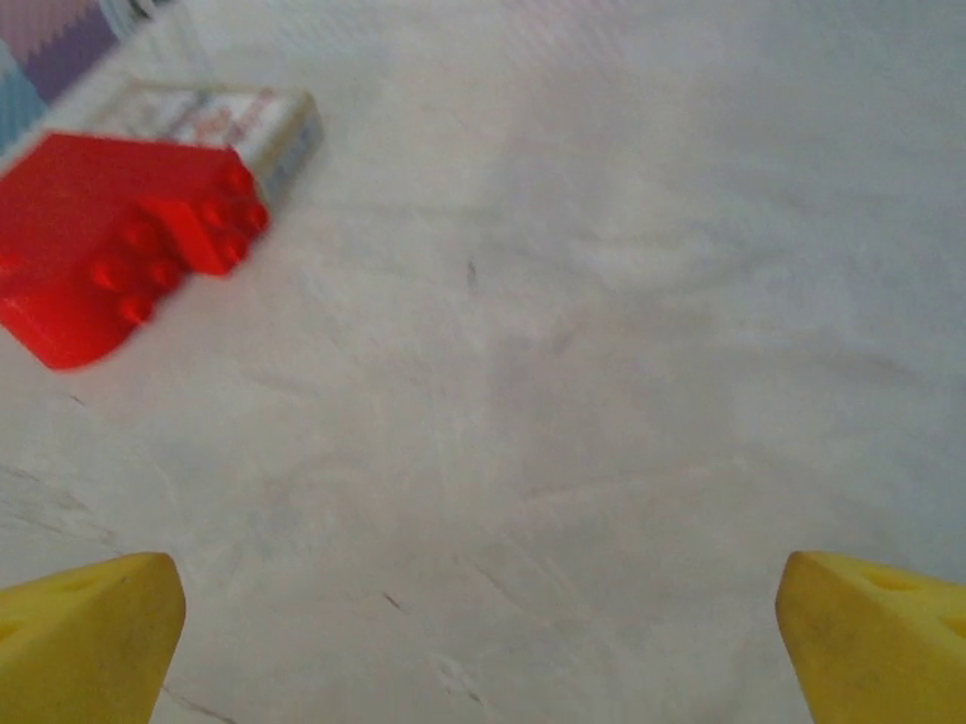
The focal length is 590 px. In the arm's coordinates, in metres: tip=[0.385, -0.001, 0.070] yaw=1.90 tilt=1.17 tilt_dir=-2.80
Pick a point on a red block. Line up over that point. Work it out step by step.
Red block: at (109, 219)
Spot straight below the gripper: (485, 665)
Error right in the picture ≈ -0.112 m
Error up in the picture ≈ 0.117 m
Picture right, in the arm's axes = (cos(yaw), sin(yaw)) = (cos(1.90), sin(1.90)) = (-0.323, 0.946)
Picture up, in the arm's axes = (-sin(yaw), cos(yaw)) = (-0.946, -0.323)
Move = error right × picture right + error up × picture up = -0.112 × (-0.323, 0.946) + 0.117 × (-0.946, -0.323) = (-0.075, -0.144) m
Target = tip + move = (0.385, -0.001) + (-0.075, -0.144) = (0.310, -0.145) m
Distance to move = √((-0.075)² + (-0.144)²) = 0.162 m
Lined up before the move (within 0.02 m)? 0.162 ≥ 0.02, so no
